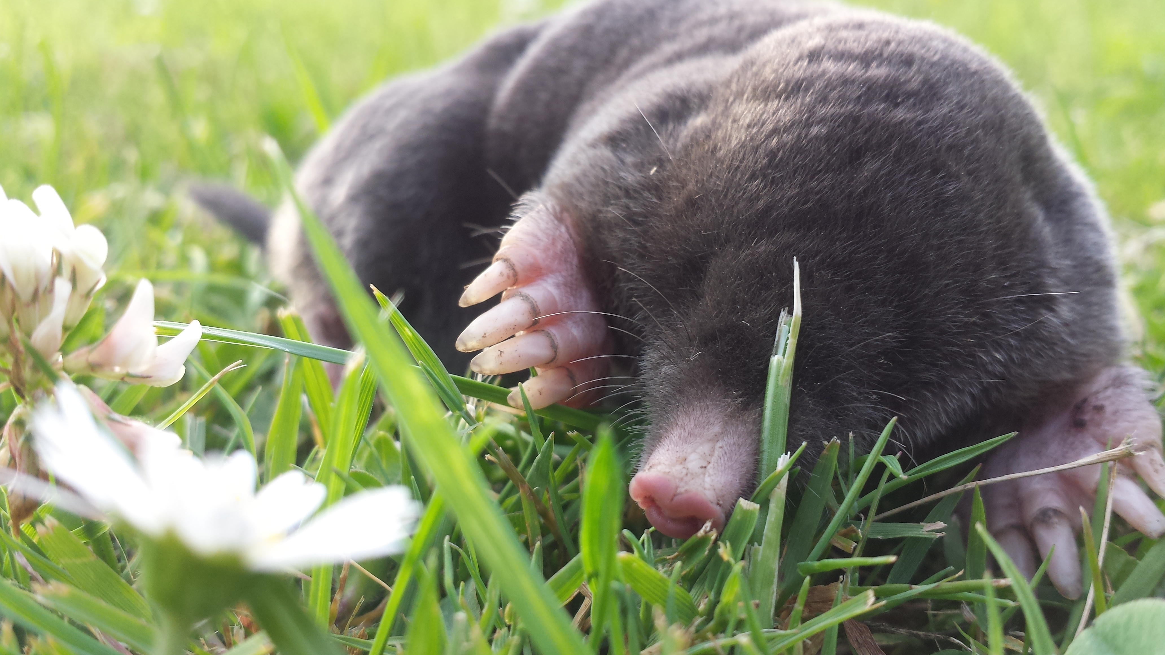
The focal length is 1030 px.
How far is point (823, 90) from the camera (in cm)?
9.5
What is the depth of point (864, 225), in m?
0.087
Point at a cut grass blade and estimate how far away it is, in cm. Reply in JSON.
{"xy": [781, 384], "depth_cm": 7.8}
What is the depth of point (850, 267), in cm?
8.7
